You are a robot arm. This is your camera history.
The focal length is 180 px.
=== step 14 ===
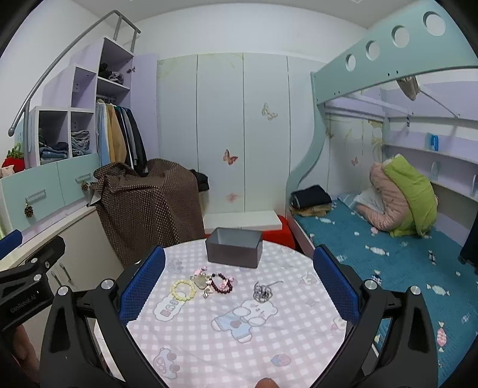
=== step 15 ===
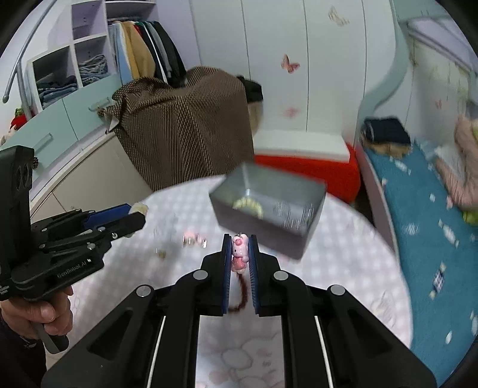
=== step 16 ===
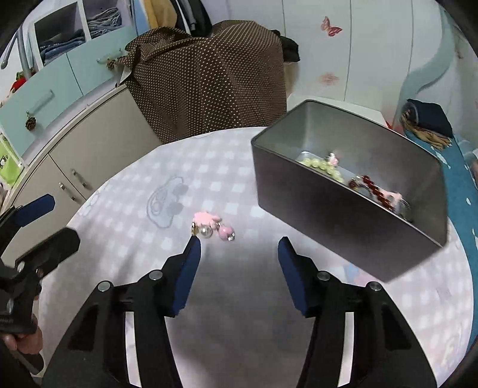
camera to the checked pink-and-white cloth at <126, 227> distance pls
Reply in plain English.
I'd say 175 millimeters.
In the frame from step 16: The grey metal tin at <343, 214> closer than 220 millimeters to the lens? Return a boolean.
True
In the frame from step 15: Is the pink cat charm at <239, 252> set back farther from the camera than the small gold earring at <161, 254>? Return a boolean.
False
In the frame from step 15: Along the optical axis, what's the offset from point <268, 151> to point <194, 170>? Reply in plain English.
Just about -395 millimeters.
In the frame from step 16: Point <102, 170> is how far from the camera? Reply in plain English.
606 millimeters.
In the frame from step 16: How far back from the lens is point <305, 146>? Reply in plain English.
Around 192 millimeters.
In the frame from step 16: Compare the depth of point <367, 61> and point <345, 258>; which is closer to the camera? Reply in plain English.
Point <345, 258> is nearer.
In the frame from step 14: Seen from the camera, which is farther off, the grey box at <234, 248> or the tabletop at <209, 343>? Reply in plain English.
It's the grey box.
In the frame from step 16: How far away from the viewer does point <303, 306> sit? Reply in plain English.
Close to 63 millimeters.
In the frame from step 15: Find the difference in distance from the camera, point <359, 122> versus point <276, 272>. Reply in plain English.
It's 940 millimeters farther away.
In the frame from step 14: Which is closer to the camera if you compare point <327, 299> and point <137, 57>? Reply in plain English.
That's point <327, 299>.
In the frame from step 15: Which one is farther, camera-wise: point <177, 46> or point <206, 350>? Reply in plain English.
Point <177, 46> sits farther back.
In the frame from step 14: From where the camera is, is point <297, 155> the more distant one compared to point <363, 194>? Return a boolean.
True
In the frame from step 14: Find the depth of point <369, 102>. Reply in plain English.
It's about 1042 millimeters away.
